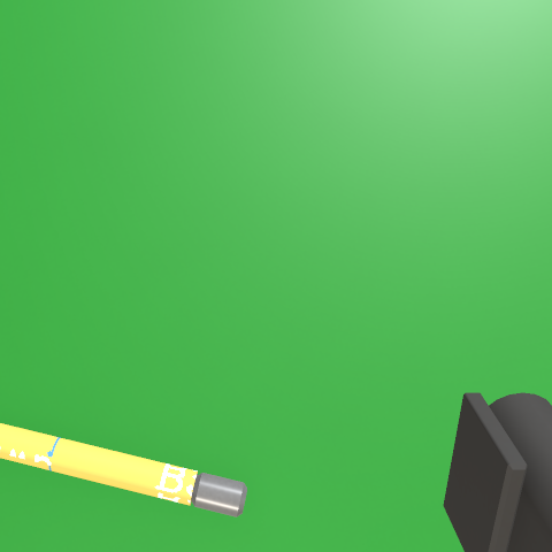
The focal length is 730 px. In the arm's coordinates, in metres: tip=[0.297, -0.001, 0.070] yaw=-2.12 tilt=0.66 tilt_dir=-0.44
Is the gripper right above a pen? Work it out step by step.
Pen: at (21, 445)
Where the gripper would land if lowered straight down: (146, 448)
Gap right in the image ~ -0.025 m
Gap up in the image ~ 0.001 m
Image right, in the arm's axes = (cos(yaw), sin(yaw)) = (cos(-2.12), sin(-2.12)) = (-0.522, -0.853)
Image up, in the arm's axes = (-sin(yaw), cos(yaw)) = (0.853, -0.522)
Move = gap right * image right + gap up * image up = -0.025 * (-0.522, -0.853) + 0.001 * (0.853, -0.522) = (0.014, 0.021) m
Goal = tip + move = (0.297, -0.001) + (0.014, 0.021) = (0.311, 0.020) m
Distance to move = sqrt(0.014**2 + 0.021**2) = 0.025 m
Lined up (within 0.02 m)? 0.025 >= 0.02, so no
